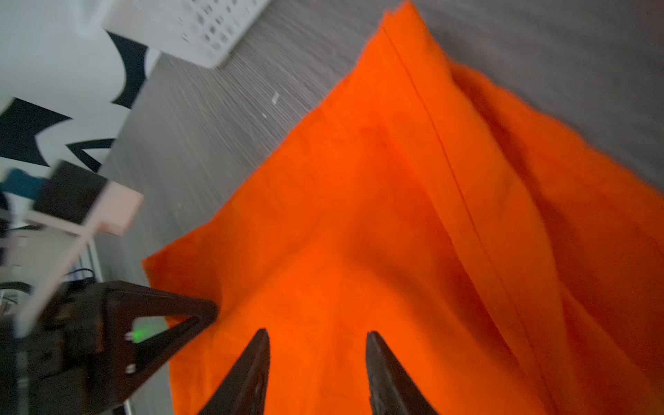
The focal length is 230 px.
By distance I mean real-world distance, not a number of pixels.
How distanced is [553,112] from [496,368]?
0.405 feet

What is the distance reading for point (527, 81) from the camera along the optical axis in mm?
127

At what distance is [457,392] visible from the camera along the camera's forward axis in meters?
0.117

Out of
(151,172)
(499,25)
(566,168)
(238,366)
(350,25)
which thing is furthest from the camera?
(151,172)

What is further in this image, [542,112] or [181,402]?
[181,402]

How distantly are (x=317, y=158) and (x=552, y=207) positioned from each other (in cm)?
13.3

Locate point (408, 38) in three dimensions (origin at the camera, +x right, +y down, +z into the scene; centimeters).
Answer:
(5.1, -8.9, 12.9)

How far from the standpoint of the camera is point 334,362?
145 millimetres

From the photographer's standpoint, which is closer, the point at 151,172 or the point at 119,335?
the point at 119,335

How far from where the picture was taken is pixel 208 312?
20.1 centimetres

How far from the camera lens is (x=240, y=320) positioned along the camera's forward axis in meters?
0.184

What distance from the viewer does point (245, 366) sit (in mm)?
74

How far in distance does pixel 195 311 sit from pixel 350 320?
0.132 metres

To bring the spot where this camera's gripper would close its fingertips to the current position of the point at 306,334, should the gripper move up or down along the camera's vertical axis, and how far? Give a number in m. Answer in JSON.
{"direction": "down", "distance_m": 0.028}

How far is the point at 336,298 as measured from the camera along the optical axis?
0.149 metres

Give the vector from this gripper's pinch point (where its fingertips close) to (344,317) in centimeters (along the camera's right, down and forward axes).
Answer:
(1.8, 1.3, 5.1)

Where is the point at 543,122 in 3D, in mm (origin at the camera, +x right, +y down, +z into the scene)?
(113, -41, 116)

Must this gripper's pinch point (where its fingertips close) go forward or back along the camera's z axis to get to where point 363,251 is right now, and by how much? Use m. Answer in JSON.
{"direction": "forward", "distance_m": 0.051}

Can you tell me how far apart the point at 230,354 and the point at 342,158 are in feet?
0.546

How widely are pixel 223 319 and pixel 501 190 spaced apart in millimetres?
210

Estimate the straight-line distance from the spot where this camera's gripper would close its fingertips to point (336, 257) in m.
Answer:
0.063

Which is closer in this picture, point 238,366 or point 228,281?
point 238,366

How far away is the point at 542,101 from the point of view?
122mm

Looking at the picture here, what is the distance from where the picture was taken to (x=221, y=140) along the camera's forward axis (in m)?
0.244

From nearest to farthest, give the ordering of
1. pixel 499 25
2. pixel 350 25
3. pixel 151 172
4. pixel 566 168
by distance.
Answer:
pixel 566 168 < pixel 499 25 < pixel 350 25 < pixel 151 172

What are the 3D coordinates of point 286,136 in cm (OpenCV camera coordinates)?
(-2.7, -5.9, 20.1)

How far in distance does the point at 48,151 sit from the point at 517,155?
2.029 feet
